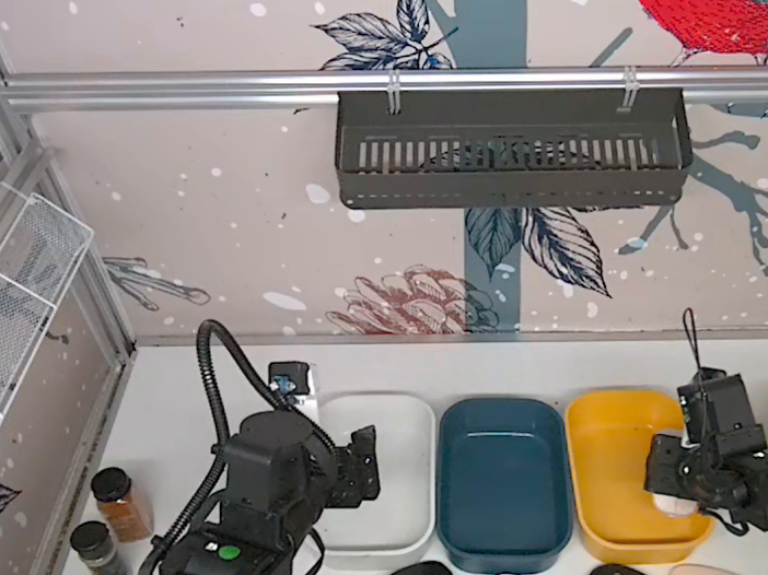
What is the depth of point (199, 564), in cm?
58.9
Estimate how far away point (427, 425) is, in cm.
105.3
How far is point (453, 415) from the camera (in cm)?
105.8
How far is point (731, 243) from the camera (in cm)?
115.9
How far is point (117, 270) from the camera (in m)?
1.184
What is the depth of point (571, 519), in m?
0.951
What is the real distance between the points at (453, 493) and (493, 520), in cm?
6.8
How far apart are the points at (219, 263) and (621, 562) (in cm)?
72.0
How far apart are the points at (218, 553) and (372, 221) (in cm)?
65.3
